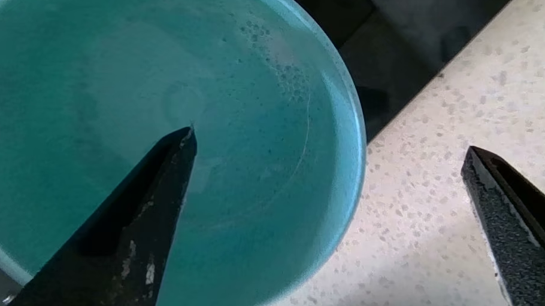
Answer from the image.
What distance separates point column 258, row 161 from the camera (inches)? About 6.4 in
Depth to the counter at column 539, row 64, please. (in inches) About 7.1 in
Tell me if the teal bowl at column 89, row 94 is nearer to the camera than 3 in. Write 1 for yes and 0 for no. 0
